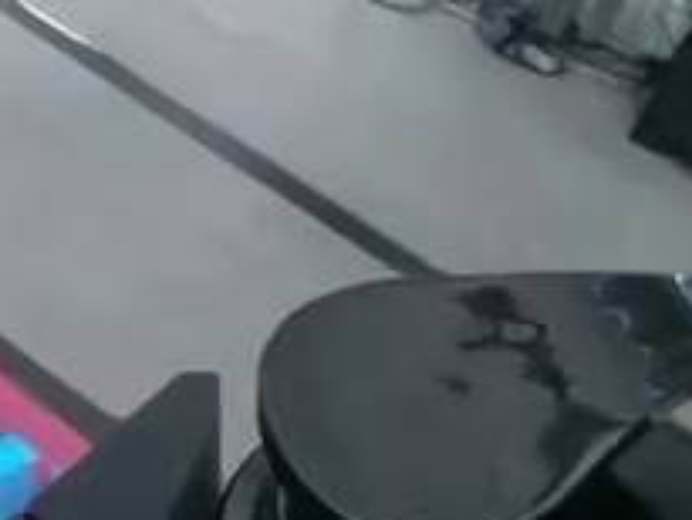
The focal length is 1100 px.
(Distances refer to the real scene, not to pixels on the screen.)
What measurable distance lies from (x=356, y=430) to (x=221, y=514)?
21mm

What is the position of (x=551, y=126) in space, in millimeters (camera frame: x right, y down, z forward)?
(479, -315, 2625)

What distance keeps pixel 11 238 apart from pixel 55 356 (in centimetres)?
27.4

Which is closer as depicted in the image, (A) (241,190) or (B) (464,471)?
(B) (464,471)

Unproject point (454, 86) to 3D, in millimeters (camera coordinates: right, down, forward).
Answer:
(252, -414, 2635)

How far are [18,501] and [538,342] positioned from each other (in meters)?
0.282

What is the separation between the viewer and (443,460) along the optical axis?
7.7 centimetres

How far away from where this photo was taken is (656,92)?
8.765 ft

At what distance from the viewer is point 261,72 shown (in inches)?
95.90

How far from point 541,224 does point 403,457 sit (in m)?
2.257

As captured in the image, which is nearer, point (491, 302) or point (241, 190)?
point (491, 302)

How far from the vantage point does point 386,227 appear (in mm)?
2126

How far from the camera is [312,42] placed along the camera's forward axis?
8.522ft

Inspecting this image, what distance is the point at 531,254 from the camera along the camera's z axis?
2.204 m

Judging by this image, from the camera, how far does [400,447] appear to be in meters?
0.077

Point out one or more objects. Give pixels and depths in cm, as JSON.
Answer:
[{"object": "pump bottle", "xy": [464, 508], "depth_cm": 7.4}]

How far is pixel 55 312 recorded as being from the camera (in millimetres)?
1705
